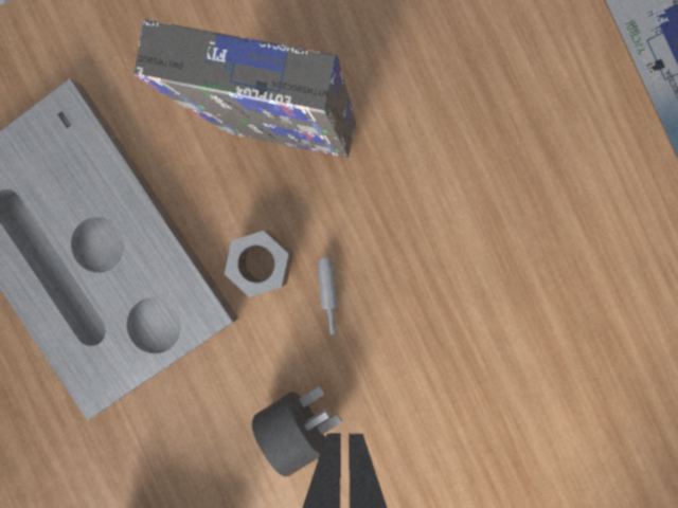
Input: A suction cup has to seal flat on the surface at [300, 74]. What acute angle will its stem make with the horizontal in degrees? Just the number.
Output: 90
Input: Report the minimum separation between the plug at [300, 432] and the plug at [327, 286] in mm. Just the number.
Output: 35
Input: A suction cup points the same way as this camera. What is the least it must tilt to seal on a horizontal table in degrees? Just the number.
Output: 6
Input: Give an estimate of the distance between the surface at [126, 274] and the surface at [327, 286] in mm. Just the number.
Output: 136
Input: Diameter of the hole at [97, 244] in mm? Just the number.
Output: 38
